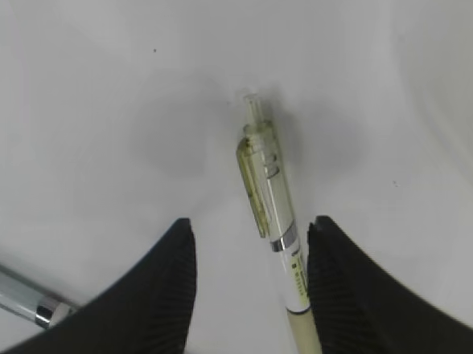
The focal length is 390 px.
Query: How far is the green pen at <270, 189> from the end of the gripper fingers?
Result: That's about 2.8 centimeters.
